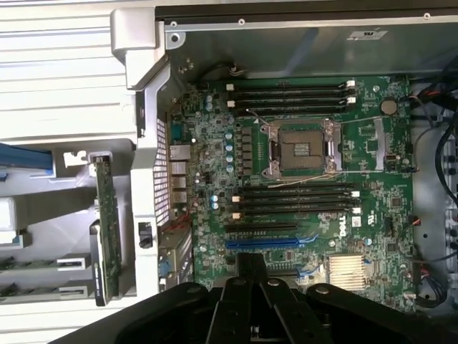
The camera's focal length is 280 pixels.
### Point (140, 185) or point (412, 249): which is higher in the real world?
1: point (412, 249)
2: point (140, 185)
2: point (140, 185)

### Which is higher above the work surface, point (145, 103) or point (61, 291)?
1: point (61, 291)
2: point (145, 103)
2: point (145, 103)

